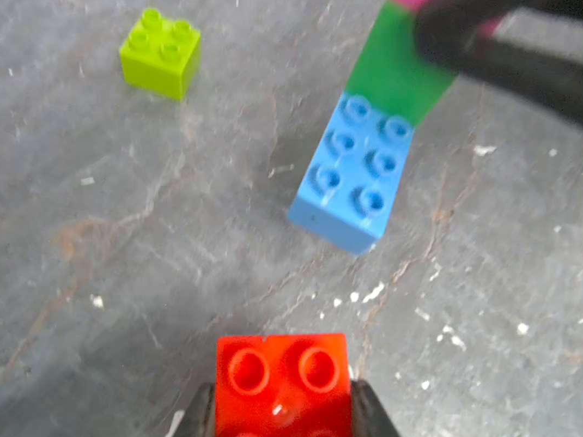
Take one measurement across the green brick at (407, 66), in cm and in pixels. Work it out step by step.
Real size ≈ 3.1 cm
Edge pixels: (365, 45), (448, 87)
Size in pixels = sqrt((448 - 365)^2 + (87 - 45)^2) = 93 px
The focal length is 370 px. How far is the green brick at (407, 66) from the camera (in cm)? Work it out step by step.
Distance from the camera = focal length * real size / size in pixels = 370 * 3.1 / 93 = 12.3 cm
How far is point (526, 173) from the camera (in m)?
0.231
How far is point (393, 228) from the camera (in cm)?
19.2
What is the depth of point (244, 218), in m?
0.175
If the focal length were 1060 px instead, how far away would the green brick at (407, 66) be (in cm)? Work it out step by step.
Distance from the camera = focal length * real size / size in pixels = 1060 * 3.1 / 93 = 35.3 cm
